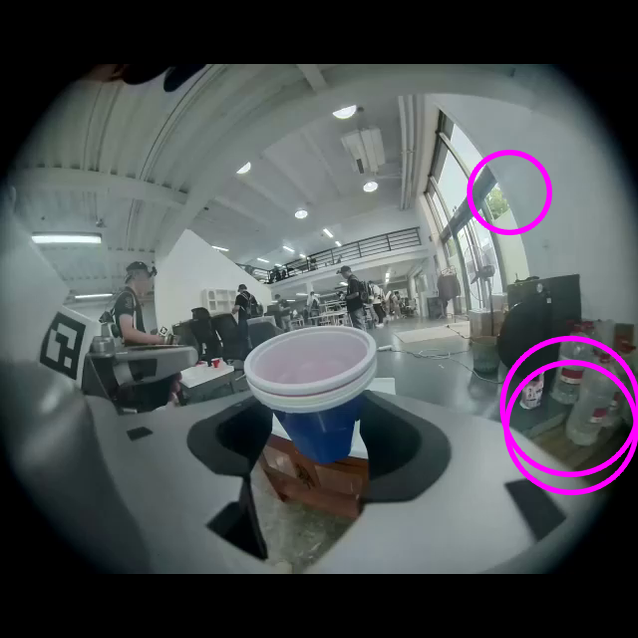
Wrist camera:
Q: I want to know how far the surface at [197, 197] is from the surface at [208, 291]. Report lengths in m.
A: around 2.69 meters
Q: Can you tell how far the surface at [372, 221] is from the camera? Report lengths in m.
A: around 5.24 meters
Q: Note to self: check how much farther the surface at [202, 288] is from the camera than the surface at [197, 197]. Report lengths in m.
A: around 2.00 meters
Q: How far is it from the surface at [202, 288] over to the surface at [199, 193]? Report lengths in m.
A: around 2.64 meters
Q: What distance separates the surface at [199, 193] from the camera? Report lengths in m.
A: around 1.18 meters
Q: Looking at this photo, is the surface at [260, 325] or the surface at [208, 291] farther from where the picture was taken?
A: the surface at [208, 291]
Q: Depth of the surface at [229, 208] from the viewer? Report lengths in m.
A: around 4.84 meters
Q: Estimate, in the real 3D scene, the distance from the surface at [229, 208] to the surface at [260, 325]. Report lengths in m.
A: around 6.27 meters
